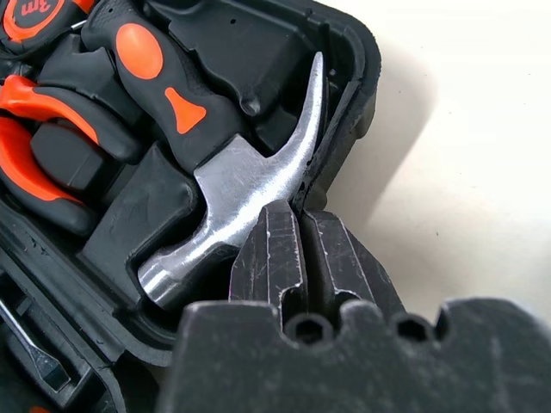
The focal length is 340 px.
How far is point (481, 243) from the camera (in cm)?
10.9
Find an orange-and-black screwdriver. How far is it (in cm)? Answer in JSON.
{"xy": [198, 120], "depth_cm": 12.8}
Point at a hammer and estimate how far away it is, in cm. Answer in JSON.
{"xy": [239, 181], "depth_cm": 11.4}
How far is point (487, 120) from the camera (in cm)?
11.7
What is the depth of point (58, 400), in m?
0.117
